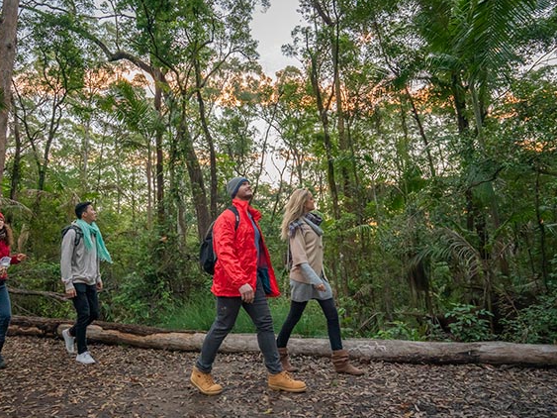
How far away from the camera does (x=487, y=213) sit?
7.80 m

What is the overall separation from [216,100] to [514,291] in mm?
13035

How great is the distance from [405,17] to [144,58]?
731 centimetres

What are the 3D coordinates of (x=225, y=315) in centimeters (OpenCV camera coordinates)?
(-47, 92, 322)

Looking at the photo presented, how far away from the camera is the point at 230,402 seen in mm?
3208

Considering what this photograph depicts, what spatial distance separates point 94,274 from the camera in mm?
4289

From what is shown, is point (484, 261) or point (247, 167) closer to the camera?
point (484, 261)

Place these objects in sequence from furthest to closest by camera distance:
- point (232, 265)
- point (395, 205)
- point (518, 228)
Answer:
point (395, 205) → point (518, 228) → point (232, 265)

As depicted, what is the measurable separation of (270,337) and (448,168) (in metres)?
5.65

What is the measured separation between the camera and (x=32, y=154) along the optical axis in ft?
41.9

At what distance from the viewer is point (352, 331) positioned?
610 cm

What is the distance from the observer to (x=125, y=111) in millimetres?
8022

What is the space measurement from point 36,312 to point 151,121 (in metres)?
4.93

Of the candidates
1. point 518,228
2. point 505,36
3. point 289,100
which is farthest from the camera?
point 289,100

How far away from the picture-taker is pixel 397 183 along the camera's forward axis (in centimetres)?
926

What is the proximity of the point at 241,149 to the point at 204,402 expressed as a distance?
11868 millimetres

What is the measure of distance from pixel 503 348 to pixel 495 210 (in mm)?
3542

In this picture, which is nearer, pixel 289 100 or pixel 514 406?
pixel 514 406

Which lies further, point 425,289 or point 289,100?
point 289,100

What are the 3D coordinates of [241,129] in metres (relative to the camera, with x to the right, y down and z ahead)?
(-1.46, -3.10, 14.67)

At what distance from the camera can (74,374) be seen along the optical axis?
13.0 ft

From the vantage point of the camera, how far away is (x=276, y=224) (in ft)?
42.8

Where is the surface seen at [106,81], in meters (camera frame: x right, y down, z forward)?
(-6.02, -4.44, 12.71)
